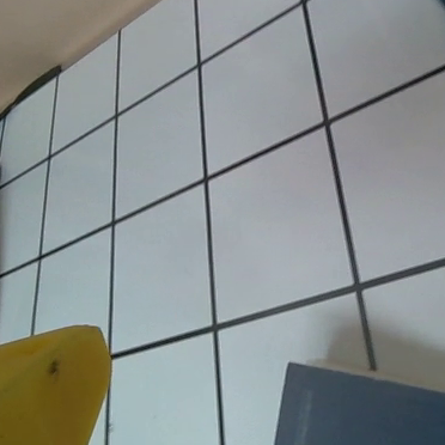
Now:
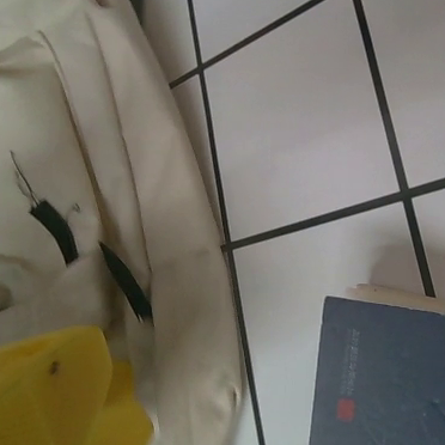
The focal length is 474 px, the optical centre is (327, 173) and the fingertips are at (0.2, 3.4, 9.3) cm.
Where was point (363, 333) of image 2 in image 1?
[317, 394]
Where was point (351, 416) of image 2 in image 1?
out of view
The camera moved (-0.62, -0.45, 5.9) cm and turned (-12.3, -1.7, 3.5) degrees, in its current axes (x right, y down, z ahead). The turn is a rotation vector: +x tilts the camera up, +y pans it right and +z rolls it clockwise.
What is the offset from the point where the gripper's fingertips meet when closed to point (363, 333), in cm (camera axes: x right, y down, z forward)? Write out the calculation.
Same point in image 1: (317, 394)
Lens distortion: small
Without the rotation = (317, 394) rotated by (12.3, 1.7, -3.5) degrees = (341, 280)
Parallax in y = 280 - 333 = -53 px
Pixels from centre = 280 - 173 = 107 px
Depth = (focal length * move down - pixels from centre * move ahead) / parallax = (474 * (-0.45) - 107 * 5.9) / (-53) = (-213.3 - 631.3) / (-53) = -844.6 / (-53) = 15.9 cm
Right of the camera = (x - centre x) * depth / focal length = (363 - 327) * 15.9 / 474 = 1.2 cm
Down from the camera = (y - centre y) * depth / focal length = (333 - 173) * 15.9 / 474 = 5.4 cm
Offset = (right, down, depth) - fingertips = (1.2, 5.4, 15.9) - (0.2, 3.4, 9.3) = (1.0, 2.0, 6.6) cm
Would closing now pinch that exact spot? no
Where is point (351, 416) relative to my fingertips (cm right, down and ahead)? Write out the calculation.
Same point in image 1: out of view, so can't triangulate
Estimated depth: about 15.9 cm
Right of the camera = (x - centre x) * depth / focal length = (351 - 327) * 15.9 / 474 = 0.8 cm
Down from the camera = (y - centre y) * depth / focal length = (416 - 173) * 15.9 / 474 = 8.2 cm
Offset = (right, down, depth) - fingertips = (0.8, 8.2, 15.9) - (0.2, 3.4, 9.3) = (0.6, 4.8, 6.6) cm
Would closing now pinch that exact spot? no
